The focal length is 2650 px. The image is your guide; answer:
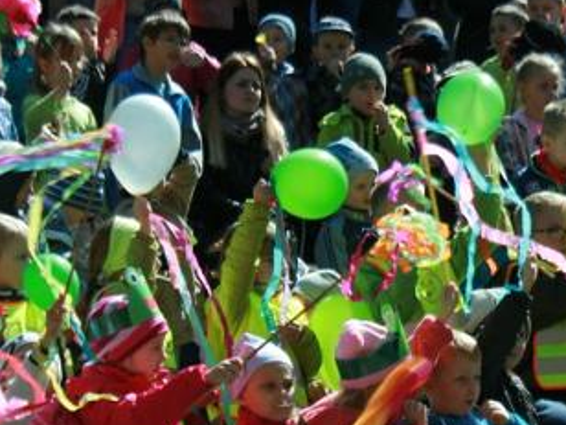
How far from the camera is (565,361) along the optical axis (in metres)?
9.66

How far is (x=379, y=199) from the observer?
9521mm

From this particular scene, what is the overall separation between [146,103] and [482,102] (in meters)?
1.50

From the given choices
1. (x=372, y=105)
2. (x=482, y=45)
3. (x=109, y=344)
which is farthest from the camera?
(x=482, y=45)

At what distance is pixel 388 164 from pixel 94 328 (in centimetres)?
268

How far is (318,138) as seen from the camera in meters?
11.4

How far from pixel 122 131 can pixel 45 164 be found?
0.29m

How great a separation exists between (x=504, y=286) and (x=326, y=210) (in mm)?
721

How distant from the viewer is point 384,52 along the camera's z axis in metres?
13.5

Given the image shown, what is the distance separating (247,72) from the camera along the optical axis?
11182 mm

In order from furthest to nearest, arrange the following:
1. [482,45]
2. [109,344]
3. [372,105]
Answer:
[482,45] → [372,105] → [109,344]

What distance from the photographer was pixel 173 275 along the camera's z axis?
9058mm

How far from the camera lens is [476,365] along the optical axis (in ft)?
28.7

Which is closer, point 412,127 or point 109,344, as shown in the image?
point 109,344

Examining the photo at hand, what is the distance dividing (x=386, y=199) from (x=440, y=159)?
0.50 metres

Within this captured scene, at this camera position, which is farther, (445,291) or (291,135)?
(291,135)

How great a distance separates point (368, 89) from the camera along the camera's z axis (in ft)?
36.2

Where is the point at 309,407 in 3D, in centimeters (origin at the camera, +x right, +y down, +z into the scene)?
(9, 64, 875)

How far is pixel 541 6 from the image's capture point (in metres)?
12.8

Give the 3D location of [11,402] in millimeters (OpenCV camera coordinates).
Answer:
(-844, 590, 8257)

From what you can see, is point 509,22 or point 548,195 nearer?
point 548,195

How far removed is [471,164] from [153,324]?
59.8 inches

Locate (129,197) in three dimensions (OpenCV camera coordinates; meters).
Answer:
(-0.59, -0.06, 10.22)
